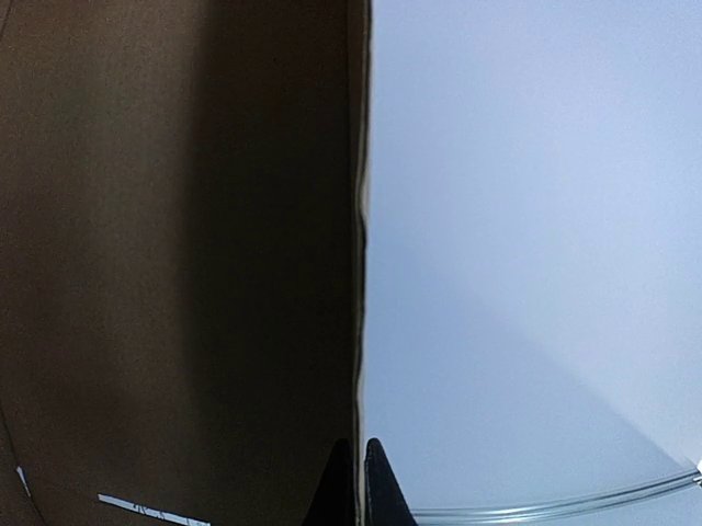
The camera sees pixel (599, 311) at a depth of 52 cm.
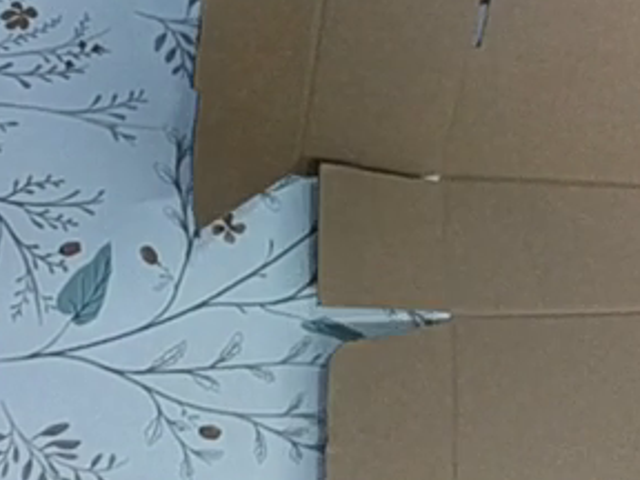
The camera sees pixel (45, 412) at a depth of 27 cm.
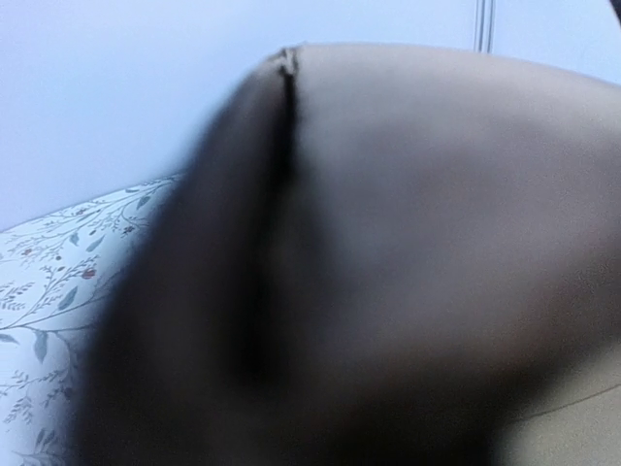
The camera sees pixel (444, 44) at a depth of 55 cm.
